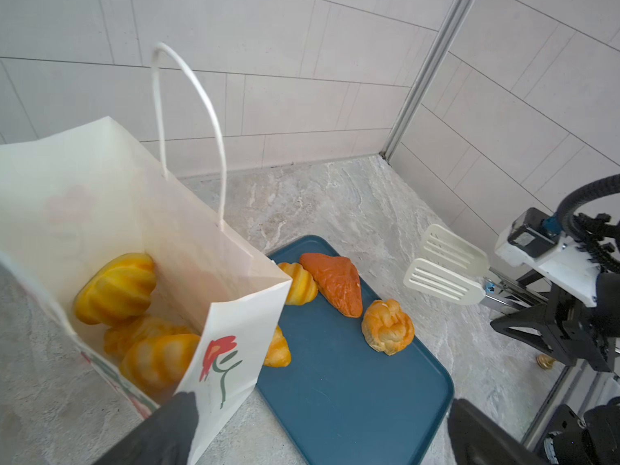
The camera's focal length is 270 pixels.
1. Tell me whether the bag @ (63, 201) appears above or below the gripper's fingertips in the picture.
Above.
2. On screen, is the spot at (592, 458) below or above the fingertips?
Below.
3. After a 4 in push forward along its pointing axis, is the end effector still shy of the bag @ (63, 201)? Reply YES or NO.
YES.
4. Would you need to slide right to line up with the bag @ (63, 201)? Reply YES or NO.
NO.
